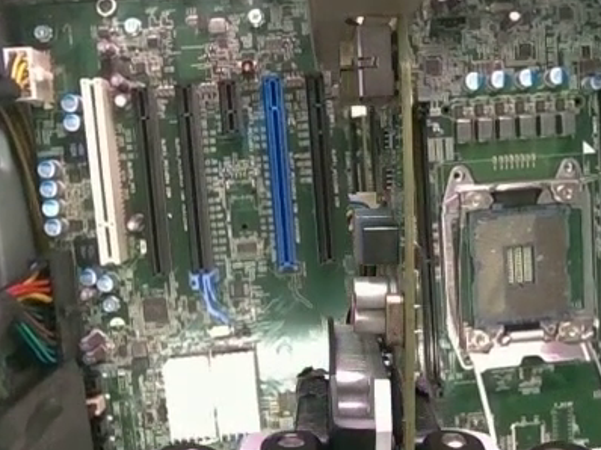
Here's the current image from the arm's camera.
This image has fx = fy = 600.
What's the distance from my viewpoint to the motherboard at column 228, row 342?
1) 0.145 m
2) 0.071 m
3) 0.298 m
3
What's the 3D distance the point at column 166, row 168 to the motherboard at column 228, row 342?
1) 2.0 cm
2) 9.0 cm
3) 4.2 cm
2
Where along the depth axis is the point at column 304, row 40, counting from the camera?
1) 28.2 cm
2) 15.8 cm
1
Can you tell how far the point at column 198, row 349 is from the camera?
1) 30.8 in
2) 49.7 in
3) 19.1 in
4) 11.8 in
4
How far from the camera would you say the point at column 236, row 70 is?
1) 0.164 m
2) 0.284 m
2
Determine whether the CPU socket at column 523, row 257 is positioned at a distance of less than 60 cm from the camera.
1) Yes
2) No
1
